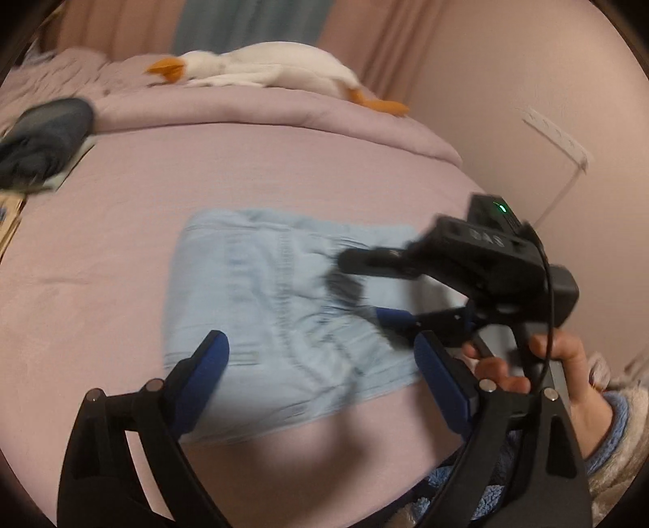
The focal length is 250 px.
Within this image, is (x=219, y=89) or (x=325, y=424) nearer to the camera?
(x=325, y=424)

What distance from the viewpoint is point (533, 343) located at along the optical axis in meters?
0.098

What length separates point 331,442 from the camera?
5.53 inches

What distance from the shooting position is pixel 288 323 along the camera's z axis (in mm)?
182

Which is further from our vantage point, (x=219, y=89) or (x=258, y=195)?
(x=219, y=89)

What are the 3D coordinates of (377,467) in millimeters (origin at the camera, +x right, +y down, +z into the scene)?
(38, 144, 132)

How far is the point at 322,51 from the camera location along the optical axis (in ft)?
2.023

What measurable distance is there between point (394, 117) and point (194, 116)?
661 mm

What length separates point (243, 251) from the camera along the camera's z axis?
0.668ft

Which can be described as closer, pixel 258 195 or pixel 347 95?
pixel 258 195

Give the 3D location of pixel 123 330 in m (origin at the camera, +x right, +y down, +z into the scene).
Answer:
(-0.155, 0.049, 0.141)

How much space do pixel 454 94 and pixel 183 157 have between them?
1.454 metres

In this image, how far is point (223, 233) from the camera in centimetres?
21.1

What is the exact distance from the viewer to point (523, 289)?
0.102 meters

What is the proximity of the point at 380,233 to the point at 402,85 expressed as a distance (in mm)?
1541

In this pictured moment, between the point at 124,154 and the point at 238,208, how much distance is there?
272 millimetres

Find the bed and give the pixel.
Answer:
(102,264)

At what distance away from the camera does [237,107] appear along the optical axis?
445 millimetres
